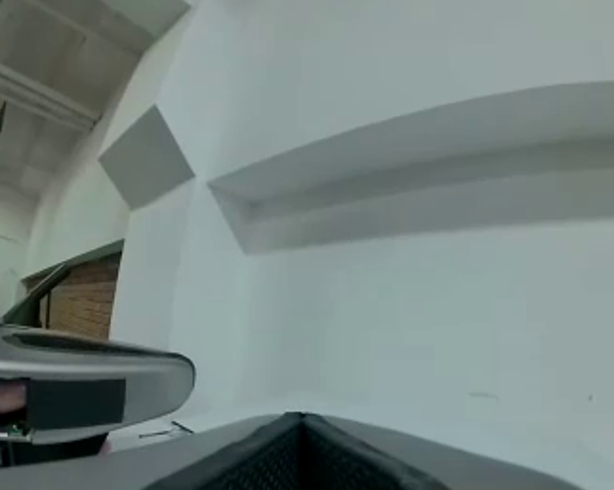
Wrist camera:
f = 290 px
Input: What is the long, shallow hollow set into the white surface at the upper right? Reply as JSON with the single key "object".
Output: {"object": "wall recess"}
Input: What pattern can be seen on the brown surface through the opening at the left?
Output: Brick pattern
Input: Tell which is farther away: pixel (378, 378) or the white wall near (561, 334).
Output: pixel (378, 378)
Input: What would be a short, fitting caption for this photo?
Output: Tilted view of a white-walled room
